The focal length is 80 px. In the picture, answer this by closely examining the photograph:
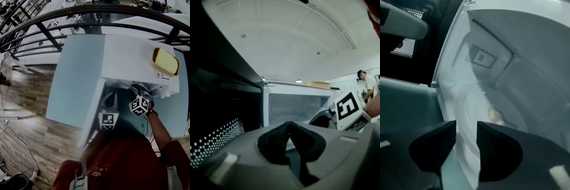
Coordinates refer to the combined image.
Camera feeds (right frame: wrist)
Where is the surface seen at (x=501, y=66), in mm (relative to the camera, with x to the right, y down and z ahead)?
(117, -120, 310)

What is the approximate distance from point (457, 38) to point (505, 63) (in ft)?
0.774

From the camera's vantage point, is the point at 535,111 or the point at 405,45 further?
the point at 535,111

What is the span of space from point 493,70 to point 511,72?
0.254 ft

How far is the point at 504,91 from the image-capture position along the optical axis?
1.115 feet

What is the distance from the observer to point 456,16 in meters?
0.103

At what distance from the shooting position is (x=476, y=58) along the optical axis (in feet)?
0.791

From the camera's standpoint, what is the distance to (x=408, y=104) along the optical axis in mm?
167

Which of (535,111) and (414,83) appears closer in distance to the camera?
(414,83)

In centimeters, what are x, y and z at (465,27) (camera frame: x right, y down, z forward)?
(-1.6, -13.9, 12.4)

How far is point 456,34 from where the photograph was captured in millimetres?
126

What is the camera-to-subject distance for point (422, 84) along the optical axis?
0.699ft

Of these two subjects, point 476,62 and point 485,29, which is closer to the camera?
point 485,29

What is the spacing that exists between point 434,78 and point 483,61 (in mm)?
181

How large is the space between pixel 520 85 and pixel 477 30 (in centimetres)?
25.4

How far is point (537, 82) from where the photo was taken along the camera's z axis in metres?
0.241

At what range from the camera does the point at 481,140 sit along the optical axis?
9.2 centimetres

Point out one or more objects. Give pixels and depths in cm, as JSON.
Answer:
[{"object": "cavity-wall label", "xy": [481, 57], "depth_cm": 24.8}]
